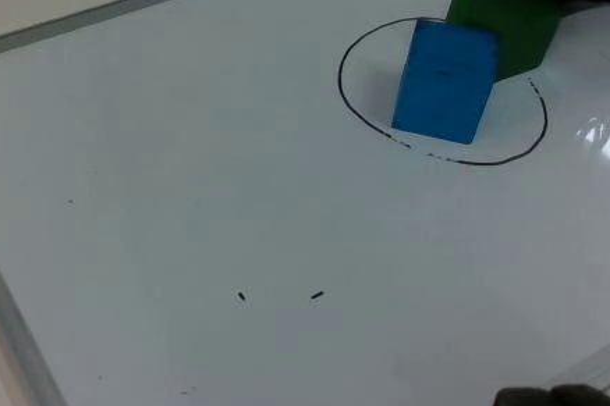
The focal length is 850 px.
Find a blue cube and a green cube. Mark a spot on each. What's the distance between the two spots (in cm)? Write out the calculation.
Blue cube: at (449, 78), depth: about 49.2 cm
Green cube: at (502, 3), depth: about 53.4 cm
Offset in the image plane: about 6.9 cm
Depth offset = 53.4 - 49.2 = 4.2 cm
Straight-line distance = sqrt(offset in the image plane^2 + depth offset^2) = sqrt(6.9^2 + 4.2^2) = 8.1 cm
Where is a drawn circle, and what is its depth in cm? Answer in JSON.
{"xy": [513, 127], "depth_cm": 54.3}
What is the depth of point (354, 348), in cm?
43.4
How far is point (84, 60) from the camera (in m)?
0.57
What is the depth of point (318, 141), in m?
0.53
